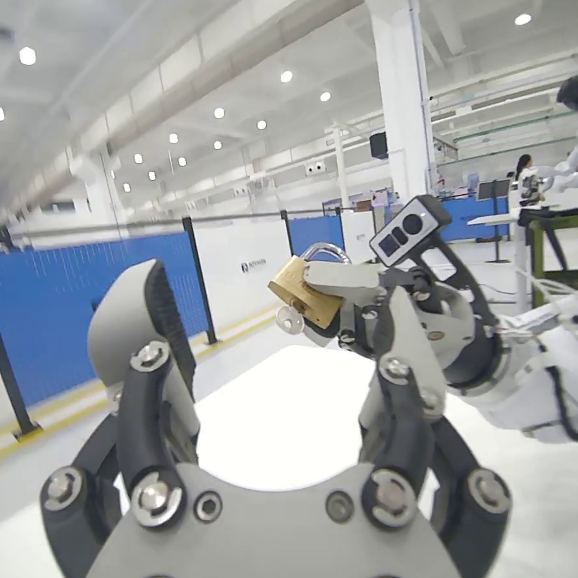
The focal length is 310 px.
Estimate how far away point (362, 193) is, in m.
6.19
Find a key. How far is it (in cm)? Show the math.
Position in the image: (289, 320)
Endpoints: (279, 310), (301, 332)
Size in the image = sqrt((301 - 279)^2 + (332 - 310)^2) = 31 px
Actual size ≈ 2.1 cm
Distance from the camera = focal length * actual size / size in the image = 310 * 2.1 / 31 = 21.0 cm
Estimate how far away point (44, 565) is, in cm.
30.9
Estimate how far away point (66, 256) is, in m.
1.94
